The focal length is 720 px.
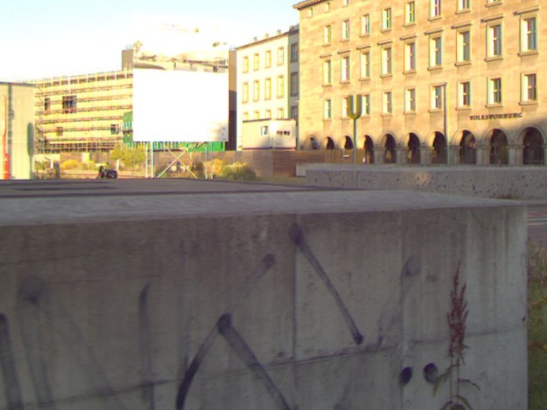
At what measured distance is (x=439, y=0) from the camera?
65.1 meters

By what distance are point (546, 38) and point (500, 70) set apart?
502 centimetres

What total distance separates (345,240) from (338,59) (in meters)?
78.0

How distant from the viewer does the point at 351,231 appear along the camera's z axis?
3033mm

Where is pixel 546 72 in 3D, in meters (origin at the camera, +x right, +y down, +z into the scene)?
(21.21, -9.94, 55.60)

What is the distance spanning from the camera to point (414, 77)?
68.5 metres

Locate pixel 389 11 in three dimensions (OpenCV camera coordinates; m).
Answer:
(11.66, -18.77, 71.36)

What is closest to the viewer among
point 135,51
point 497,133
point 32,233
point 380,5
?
point 32,233

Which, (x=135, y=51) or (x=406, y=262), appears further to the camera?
(x=135, y=51)

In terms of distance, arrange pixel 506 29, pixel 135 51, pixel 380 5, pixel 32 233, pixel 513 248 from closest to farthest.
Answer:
1. pixel 32 233
2. pixel 513 248
3. pixel 135 51
4. pixel 506 29
5. pixel 380 5

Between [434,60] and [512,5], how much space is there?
9.93m

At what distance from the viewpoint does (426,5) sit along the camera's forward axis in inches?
2621

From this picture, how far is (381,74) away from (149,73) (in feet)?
161

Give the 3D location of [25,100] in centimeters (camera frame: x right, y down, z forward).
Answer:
(-887, -360, 2516)

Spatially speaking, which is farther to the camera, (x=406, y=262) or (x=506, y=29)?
(x=506, y=29)

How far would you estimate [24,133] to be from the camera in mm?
25197

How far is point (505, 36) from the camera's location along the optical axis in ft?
193

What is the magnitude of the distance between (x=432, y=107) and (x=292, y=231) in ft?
217

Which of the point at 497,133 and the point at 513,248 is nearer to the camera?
the point at 513,248

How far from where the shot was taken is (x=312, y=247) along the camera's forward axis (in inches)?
115

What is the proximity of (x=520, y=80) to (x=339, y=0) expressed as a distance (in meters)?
27.0

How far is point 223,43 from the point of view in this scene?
93.3 feet

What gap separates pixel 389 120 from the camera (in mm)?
71998
